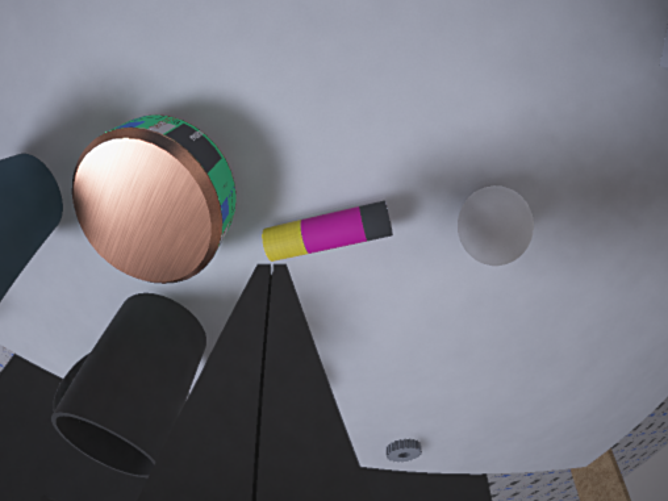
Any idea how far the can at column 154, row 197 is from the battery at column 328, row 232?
8.4 centimeters

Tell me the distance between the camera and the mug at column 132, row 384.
16.5 centimeters

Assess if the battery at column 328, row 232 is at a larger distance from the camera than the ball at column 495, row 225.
Yes

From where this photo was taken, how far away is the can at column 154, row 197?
14.8 centimeters

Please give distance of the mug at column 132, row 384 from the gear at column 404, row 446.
25.4 centimeters

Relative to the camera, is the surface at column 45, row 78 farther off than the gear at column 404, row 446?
No

